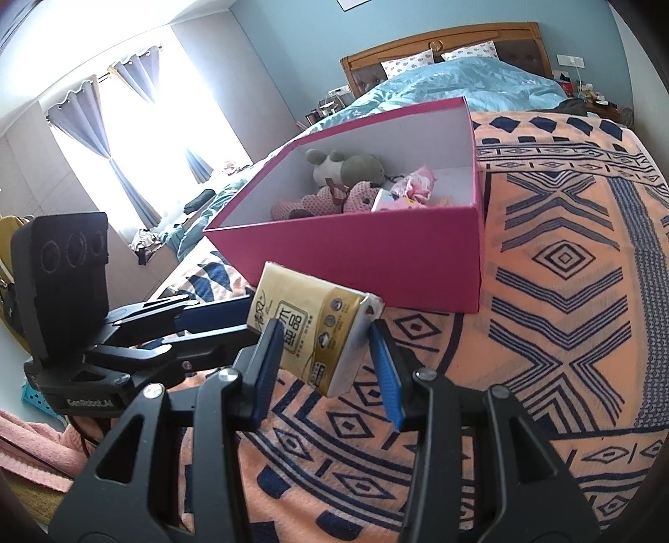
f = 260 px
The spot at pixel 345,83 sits 2.038 meters from the camera.
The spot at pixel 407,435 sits 0.141 meters from the camera.
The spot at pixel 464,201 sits 0.264 meters from the camera.
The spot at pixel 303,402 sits 0.194 meters from the camera.
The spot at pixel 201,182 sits 2.316 meters from the camera.
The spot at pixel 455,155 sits 0.305 meters from the camera.
